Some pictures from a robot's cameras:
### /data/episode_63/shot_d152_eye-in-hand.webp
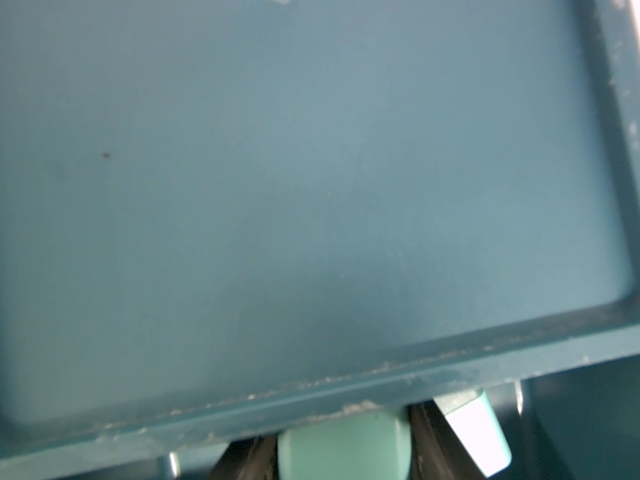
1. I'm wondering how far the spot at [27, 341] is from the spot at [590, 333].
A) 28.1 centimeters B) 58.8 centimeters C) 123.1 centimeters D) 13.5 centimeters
D
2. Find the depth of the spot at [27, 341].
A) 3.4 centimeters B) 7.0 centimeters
B
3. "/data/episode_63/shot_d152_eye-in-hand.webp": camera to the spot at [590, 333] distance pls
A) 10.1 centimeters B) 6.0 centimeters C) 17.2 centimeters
B
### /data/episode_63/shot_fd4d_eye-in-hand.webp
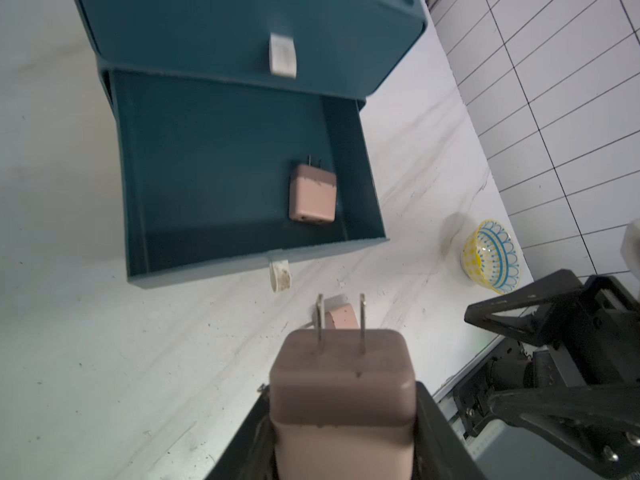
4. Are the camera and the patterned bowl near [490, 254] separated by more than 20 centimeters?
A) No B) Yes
B
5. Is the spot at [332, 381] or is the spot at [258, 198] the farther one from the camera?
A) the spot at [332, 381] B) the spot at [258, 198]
B
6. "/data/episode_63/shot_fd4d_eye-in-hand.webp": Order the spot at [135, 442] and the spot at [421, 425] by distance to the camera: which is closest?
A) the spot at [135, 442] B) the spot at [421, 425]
B
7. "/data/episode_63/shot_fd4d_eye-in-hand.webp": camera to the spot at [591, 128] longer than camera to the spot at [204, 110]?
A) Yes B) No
A
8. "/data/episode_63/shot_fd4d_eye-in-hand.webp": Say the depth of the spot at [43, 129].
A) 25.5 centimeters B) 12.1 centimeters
A
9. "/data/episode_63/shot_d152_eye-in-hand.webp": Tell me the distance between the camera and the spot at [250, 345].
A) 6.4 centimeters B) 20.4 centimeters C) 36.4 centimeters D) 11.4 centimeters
A
